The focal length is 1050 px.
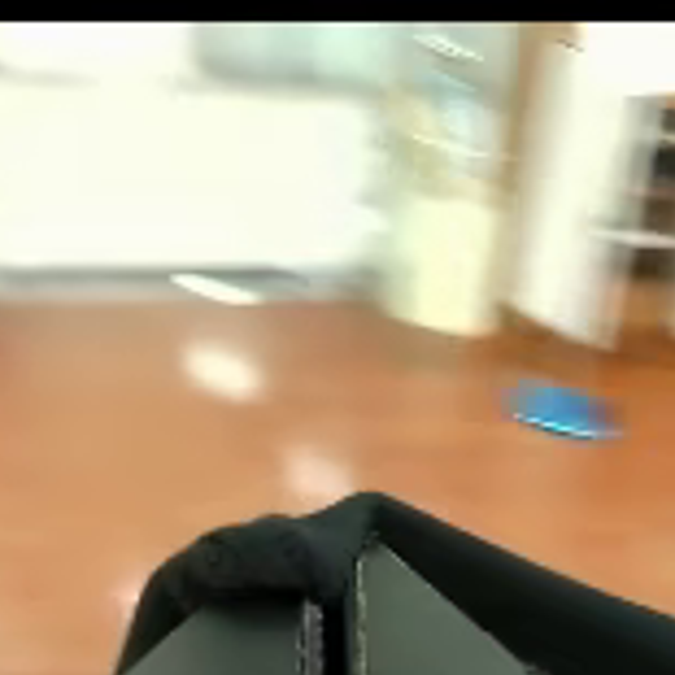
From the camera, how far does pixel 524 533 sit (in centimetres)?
109.0

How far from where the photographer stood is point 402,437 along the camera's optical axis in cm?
123.2

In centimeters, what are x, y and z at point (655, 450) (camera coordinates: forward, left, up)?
(125.4, -38.4, -13.7)

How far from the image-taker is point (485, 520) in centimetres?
110.5

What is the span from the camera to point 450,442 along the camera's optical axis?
48.58 inches

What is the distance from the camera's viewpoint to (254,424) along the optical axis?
48.29 inches

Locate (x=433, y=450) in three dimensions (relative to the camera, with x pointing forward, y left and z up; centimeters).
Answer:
(121.3, -11.2, -13.2)

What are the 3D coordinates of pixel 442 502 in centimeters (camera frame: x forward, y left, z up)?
(112.5, -11.3, -17.9)

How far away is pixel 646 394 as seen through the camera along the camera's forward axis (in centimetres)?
138.0

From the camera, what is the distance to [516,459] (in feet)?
3.98

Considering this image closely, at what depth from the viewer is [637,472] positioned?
1.21 meters

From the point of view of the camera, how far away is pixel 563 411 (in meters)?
1.32
